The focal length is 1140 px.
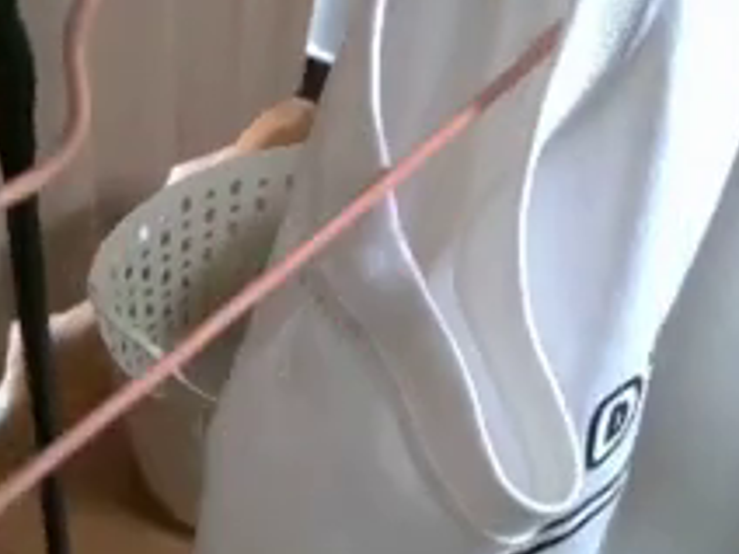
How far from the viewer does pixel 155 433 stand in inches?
48.72

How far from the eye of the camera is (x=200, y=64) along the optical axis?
5.099 ft

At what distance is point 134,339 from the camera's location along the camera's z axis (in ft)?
4.280

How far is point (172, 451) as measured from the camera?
4.065ft
